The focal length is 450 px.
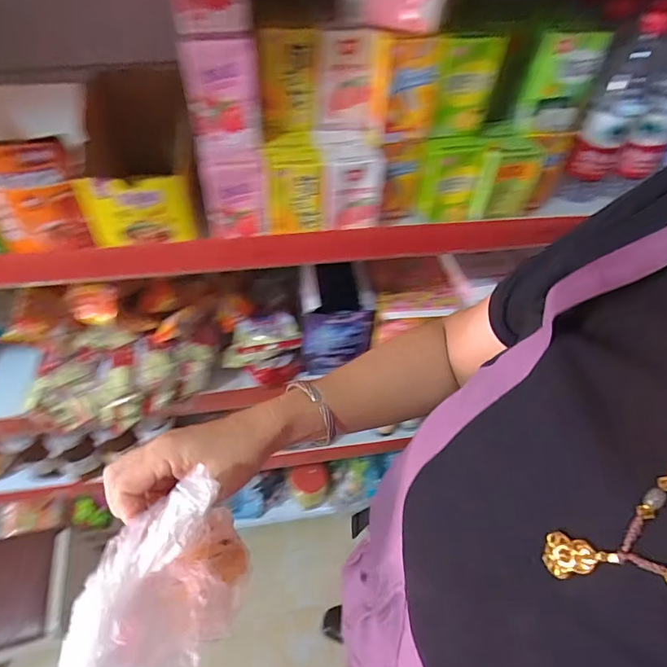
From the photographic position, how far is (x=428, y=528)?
0.262 metres

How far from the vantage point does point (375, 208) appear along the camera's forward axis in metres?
0.566

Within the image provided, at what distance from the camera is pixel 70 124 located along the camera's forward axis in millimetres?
539

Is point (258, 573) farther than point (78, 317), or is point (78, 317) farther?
point (258, 573)

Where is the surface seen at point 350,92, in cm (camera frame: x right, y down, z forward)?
(2.0, -28.4, 54.5)

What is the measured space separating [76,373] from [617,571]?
702 mm

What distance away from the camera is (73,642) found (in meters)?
0.267

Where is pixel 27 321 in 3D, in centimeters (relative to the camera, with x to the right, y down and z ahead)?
(-46.6, -1.8, 67.7)

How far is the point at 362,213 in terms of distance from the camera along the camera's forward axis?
566 mm

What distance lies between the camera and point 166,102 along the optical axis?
0.581 metres

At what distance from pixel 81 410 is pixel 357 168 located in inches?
21.65

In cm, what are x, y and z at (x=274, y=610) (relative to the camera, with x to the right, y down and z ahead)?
(-14.9, 70.5, 112.9)

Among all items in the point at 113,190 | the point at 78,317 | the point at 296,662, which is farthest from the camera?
the point at 296,662

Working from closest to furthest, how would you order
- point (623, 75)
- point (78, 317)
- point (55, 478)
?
point (623, 75) → point (78, 317) → point (55, 478)

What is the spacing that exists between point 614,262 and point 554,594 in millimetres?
153

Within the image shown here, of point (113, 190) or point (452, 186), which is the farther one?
point (452, 186)

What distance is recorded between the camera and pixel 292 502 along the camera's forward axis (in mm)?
1172

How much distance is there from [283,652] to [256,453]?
1004mm

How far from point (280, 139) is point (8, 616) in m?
0.929

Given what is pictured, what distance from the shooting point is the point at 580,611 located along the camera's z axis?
0.176 m

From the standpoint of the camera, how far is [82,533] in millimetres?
1051

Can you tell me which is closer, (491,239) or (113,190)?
(113,190)

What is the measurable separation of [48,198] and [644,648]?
0.579 metres
